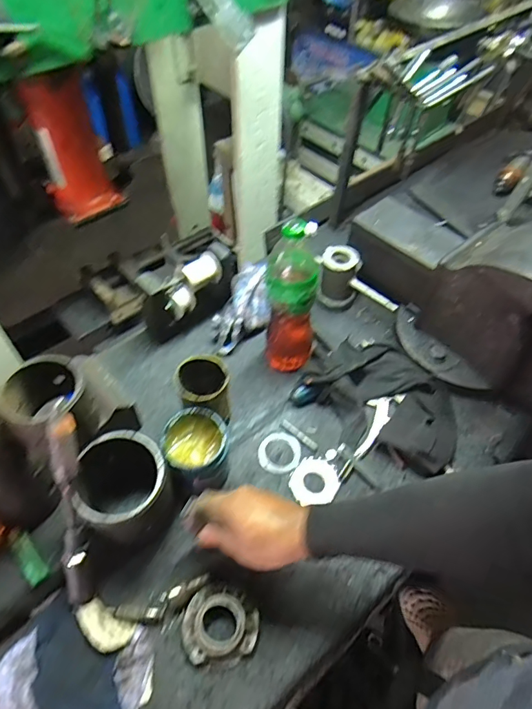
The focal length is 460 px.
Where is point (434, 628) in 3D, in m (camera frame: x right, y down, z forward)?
(0.451, 0.732, 1.228)

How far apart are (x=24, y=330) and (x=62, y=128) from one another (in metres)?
0.55

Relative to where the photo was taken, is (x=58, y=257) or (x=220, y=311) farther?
(x=58, y=257)

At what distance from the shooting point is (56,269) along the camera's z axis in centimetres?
231.0

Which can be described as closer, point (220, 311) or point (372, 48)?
point (220, 311)

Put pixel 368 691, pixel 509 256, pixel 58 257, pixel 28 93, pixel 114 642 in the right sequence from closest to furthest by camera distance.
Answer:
1. pixel 114 642
2. pixel 509 256
3. pixel 28 93
4. pixel 368 691
5. pixel 58 257

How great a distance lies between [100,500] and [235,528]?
0.24m

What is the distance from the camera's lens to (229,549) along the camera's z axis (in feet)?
1.68

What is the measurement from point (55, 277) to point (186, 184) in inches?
54.28

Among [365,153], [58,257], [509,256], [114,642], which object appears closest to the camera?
[114,642]

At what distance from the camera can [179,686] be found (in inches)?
21.25

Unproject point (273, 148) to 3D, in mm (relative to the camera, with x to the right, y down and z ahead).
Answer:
(16, -432, 965)

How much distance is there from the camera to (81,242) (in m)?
2.25

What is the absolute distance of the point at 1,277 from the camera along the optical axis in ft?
7.40

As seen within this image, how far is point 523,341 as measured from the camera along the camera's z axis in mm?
655

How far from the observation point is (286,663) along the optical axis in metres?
0.55

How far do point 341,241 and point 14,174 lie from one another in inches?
25.16

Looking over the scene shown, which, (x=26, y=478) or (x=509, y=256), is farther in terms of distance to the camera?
(x=509, y=256)

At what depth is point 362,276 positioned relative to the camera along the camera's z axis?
89.5 centimetres

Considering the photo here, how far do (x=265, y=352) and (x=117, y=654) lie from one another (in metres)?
0.47

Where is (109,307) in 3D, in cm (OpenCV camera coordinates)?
(-35.1, -10.6, 103.1)

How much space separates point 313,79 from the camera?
5.987ft

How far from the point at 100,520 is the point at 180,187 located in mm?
989
